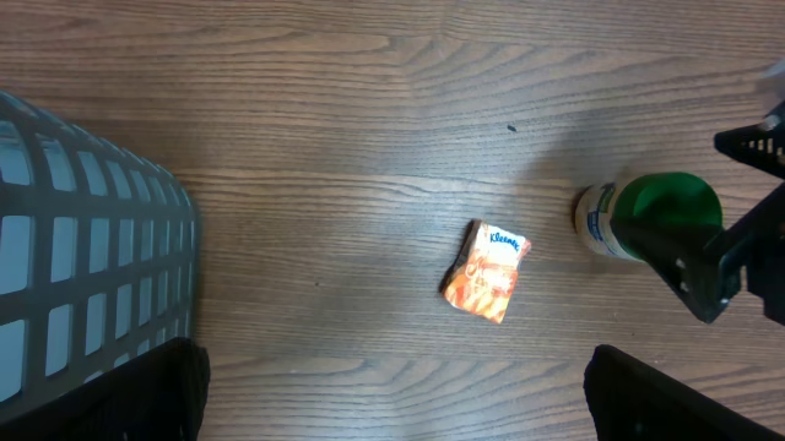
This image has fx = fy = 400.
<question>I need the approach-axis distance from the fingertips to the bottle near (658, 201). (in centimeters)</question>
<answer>18.3 centimeters</answer>
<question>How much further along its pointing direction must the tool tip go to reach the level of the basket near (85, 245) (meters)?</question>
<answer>0.077 meters</answer>
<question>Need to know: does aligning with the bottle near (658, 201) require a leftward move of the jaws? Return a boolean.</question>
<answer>false</answer>
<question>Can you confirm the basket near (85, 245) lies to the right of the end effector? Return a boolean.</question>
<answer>false</answer>
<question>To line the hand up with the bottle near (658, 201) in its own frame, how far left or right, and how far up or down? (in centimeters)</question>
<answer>18.4 centimeters right, 3.6 centimeters down</answer>
